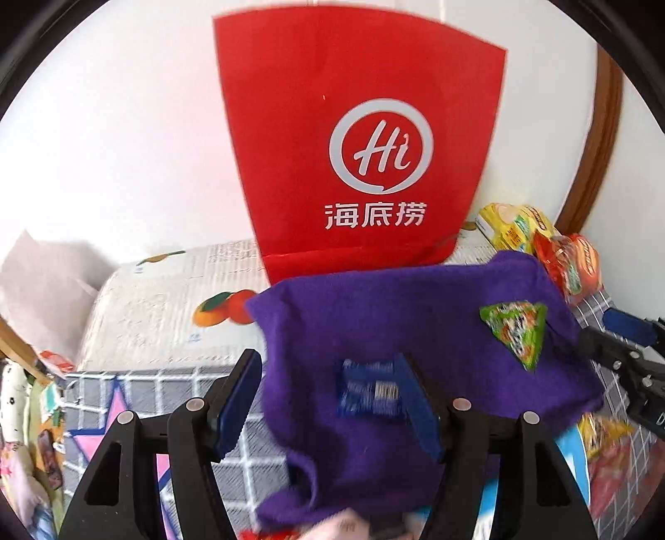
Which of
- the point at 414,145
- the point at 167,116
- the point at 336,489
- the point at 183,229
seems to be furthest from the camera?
the point at 183,229

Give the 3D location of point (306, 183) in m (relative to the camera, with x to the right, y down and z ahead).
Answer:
(-0.017, -0.083, 0.190)

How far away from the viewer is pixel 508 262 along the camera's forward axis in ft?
0.86

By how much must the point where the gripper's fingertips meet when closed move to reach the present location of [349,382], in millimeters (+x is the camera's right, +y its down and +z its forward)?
(17, 38, 59)

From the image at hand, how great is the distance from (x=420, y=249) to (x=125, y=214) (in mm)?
392

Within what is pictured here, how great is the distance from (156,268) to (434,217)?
1.190ft

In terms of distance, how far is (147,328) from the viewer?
244mm

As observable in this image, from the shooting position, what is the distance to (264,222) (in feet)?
0.70

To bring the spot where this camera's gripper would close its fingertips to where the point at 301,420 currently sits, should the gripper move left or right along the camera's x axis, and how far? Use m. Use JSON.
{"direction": "left", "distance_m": 0.020}

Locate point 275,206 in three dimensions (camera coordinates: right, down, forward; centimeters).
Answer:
(-4.4, -6.9, 20.3)

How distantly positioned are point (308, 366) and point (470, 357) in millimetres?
157

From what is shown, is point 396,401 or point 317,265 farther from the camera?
point 317,265

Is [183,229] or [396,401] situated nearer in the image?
[396,401]

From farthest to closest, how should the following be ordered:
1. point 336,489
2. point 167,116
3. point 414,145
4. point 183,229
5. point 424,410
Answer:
point 183,229, point 167,116, point 414,145, point 336,489, point 424,410

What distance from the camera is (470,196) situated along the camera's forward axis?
0.712 feet

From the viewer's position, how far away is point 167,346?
0.758 feet

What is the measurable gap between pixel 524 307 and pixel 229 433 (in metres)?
0.26

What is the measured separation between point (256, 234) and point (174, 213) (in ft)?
0.54

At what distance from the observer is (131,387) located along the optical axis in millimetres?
190

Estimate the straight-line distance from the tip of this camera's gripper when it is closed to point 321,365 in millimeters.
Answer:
89

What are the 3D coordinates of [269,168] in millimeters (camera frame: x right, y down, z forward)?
(-45, -90, 174)

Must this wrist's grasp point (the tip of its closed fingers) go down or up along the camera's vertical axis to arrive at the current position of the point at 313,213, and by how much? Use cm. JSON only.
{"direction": "up", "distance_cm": 10.0}

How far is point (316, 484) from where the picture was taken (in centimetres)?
12.2

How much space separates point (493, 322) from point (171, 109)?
0.42 meters

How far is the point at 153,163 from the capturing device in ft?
0.76

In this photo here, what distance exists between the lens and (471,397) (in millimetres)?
192

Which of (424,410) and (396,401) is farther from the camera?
(396,401)
